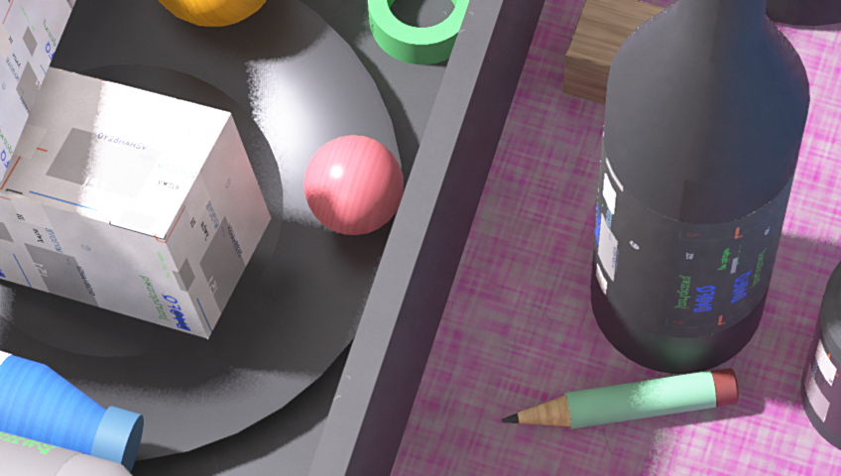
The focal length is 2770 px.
Q: The marker at (635, 401) — depth? Give it in centimetres. Number only.
A: 117.0
Q: If I'm looking through this camera, how far away is the ball at (353, 184)? Give it in centimetres. Number only.
A: 117.0
Q: how far away is the point at (133, 314) from the ball at (353, 184)
Give it in centimetres. Number only.
A: 10.9
Q: What is the Euclidean distance between the marker at (635, 401) and the point at (39, 77)? Give it in centimetres. Number only.
A: 28.3
Q: Is the point at (66, 466) nearer the camera than the point at (245, 92), or is it the reverse?
A: point at (66, 466)
